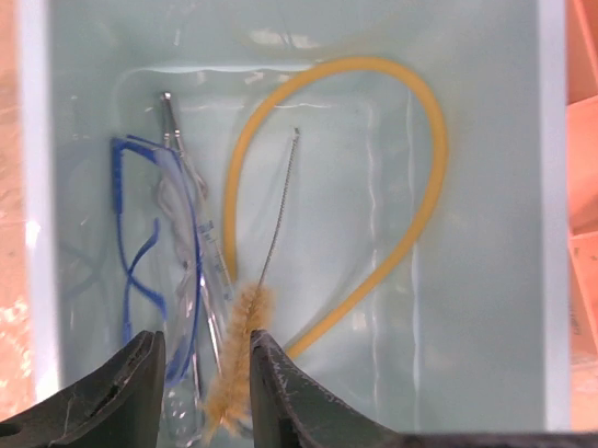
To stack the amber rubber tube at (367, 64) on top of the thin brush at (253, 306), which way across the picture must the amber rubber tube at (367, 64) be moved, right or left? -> left
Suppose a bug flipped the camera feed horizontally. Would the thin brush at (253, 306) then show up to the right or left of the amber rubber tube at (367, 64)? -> right
